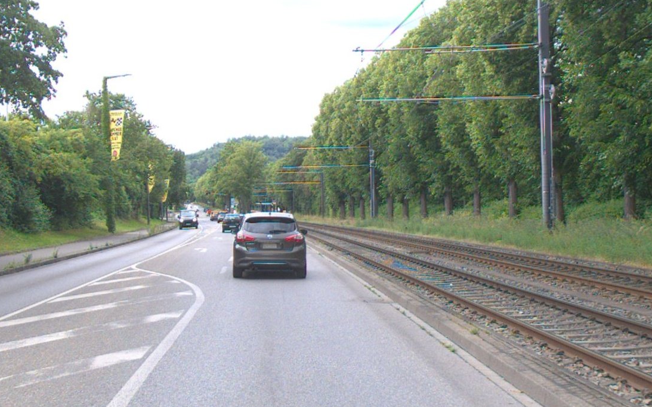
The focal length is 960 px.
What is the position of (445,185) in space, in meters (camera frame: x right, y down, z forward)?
(8.24, -1.20, 66.59)

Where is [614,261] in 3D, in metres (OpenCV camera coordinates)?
(7.91, 1.52, 26.68)

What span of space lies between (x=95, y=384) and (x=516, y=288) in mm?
12278

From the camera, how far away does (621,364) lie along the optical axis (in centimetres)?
968

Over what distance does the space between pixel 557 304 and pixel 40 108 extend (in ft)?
74.1

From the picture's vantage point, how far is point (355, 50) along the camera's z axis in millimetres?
39108

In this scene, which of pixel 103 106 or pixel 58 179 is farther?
pixel 103 106

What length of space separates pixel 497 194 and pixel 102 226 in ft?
104

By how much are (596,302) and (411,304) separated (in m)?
3.62

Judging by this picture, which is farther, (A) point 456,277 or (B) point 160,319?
(A) point 456,277

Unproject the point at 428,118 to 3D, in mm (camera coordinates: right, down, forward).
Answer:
(6882, -5491, 65680)

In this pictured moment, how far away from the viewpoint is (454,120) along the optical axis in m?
58.4

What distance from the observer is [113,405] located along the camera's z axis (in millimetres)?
7694

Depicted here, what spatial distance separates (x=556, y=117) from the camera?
4399 cm

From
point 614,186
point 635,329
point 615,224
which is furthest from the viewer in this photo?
point 614,186

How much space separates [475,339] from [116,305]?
7.40 metres

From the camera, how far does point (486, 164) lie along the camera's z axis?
53.2 metres

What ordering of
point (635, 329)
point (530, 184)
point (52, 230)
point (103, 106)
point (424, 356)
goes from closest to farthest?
point (424, 356) → point (635, 329) → point (530, 184) → point (52, 230) → point (103, 106)

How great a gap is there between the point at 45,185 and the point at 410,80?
25748mm

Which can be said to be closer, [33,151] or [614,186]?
[614,186]

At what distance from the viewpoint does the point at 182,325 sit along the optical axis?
43.6 ft

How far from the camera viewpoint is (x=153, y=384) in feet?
28.5

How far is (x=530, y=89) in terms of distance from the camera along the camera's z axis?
45.7 m
